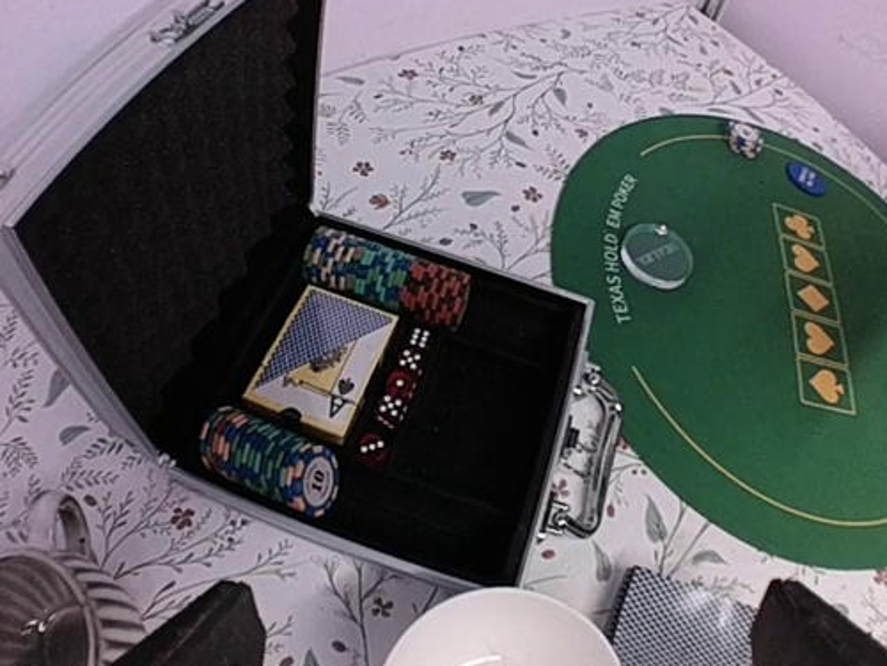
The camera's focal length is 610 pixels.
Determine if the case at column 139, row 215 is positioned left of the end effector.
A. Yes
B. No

A.

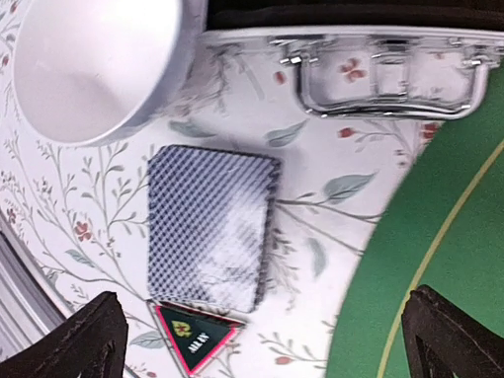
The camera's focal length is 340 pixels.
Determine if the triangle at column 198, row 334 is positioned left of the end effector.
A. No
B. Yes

B.

